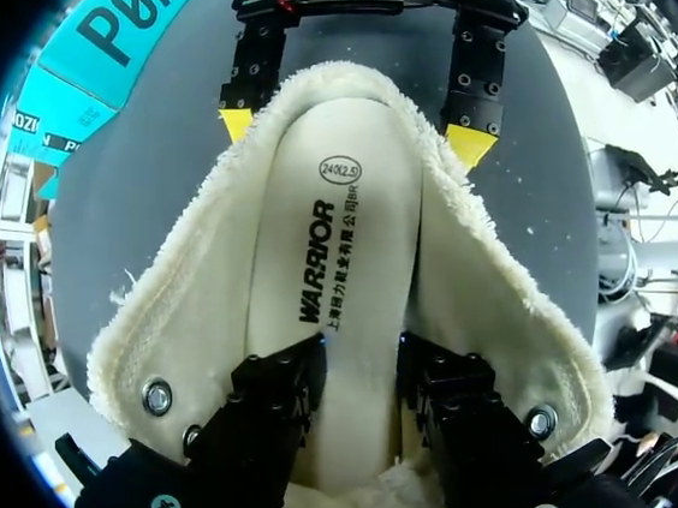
Q: farther from camera: the insole near [332, 229] or the surface at [379, 67]? Reply in plain English.
A: The surface at [379, 67].
Q: Estimate the distance from the camera to the surface at [414, 342]. Report lengths in m. Reply in plain English.
A: 0.091 metres, roughly.
Q: Depth of the surface at [363, 175] from the viewer? Report lengths in m. Reply in plain English.
A: Roughly 0.097 metres.
Q: Let me know the depth of the surface at [374, 192]. Report lengths in m. Reply in plain English.
A: It's about 0.097 metres away.
